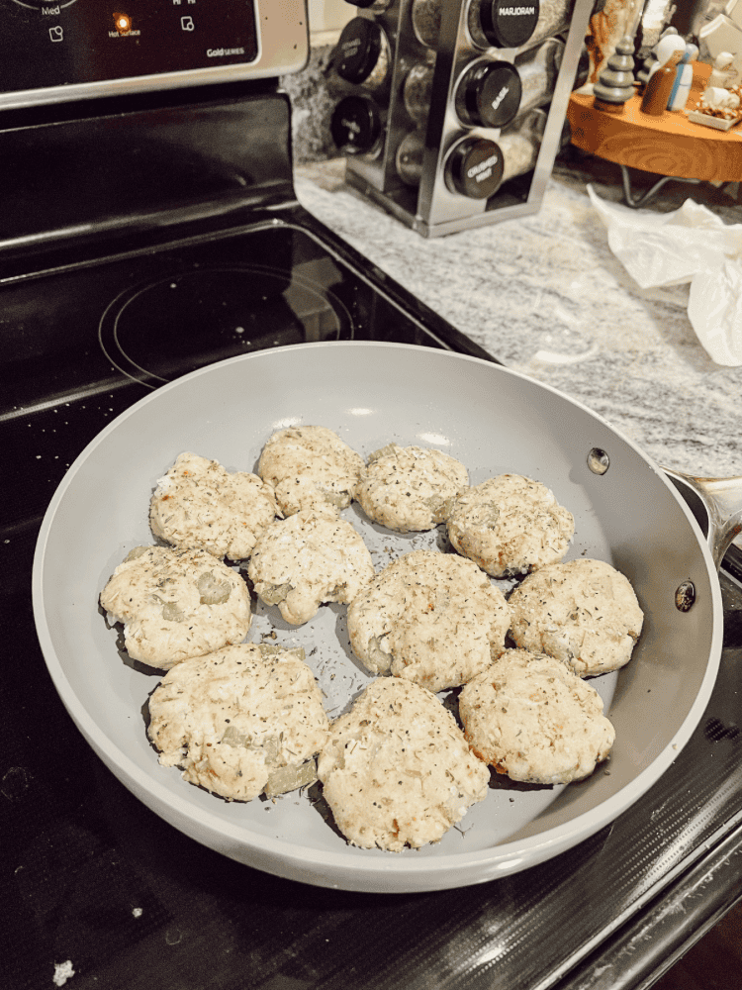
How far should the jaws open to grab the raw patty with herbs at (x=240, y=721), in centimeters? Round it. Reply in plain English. The real-world width of the raw patty with herbs at (x=240, y=721) is close to 7 cm.
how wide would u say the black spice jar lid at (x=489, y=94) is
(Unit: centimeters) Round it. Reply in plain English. From the image, the width of the black spice jar lid at (x=489, y=94) is estimated at 5 cm.
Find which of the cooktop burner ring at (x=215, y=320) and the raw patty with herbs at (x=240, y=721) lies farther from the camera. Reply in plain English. Comparing how far the cooktop burner ring at (x=215, y=320) and the raw patty with herbs at (x=240, y=721) are from the camera, the farther is the cooktop burner ring.
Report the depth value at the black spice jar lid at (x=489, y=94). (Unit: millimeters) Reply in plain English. The depth of the black spice jar lid at (x=489, y=94) is 579 mm.
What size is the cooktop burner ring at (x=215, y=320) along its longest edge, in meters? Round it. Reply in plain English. The true length of the cooktop burner ring at (x=215, y=320), not its pixel size, is 0.15 m.
